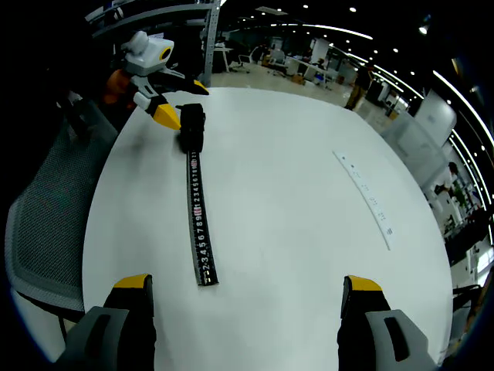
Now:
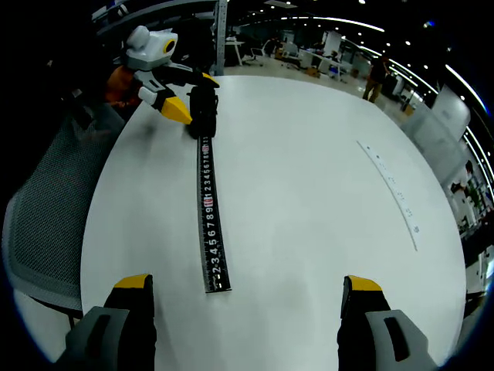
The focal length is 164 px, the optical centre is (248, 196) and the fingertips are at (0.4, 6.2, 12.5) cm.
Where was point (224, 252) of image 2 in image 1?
[212, 253]
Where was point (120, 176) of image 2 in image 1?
[116, 184]
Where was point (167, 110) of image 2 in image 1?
[159, 116]
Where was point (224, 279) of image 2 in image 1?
[213, 275]
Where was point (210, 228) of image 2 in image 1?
[200, 233]
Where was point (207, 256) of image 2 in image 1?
[198, 256]
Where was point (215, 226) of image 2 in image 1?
[204, 232]
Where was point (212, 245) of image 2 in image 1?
[202, 247]
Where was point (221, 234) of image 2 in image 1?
[209, 238]
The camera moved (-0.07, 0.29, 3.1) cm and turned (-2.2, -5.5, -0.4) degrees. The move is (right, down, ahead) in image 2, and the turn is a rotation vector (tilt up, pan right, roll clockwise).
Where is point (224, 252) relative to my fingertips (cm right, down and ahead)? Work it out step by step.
Same point in image 1: (212, 253)
Lens distortion: small
With the camera's turn undone = (212, 253) rotated by (2.2, 5.5, 0.4) degrees = (228, 245)
Parallax in y = 245 - 252 = -7 px, too small to triangulate
Depth by eye ~ 16.1 cm
Right of the camera ~ -2.5 cm
Down from the camera ~ 5.8 cm
Offset = (right, down, depth) - fingertips = (-2.5, 5.8, 16.1) - (0.4, 6.2, 12.5) = (-2.9, -0.4, 3.6) cm
If I closed now, would that point be between the fingertips? no
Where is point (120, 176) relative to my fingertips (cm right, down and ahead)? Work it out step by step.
Same point in image 1: (116, 184)
Lens distortion: too large to triangulate
Depth by eye ~ 20.8 cm
Right of the camera ~ -21.1 cm
Down from the camera ~ -3.3 cm
Offset = (right, down, depth) - fingertips = (-21.1, -3.3, 20.8) - (0.4, 6.2, 12.5) = (-21.5, -9.5, 8.3) cm
If I closed now, would that point be between the fingertips? no
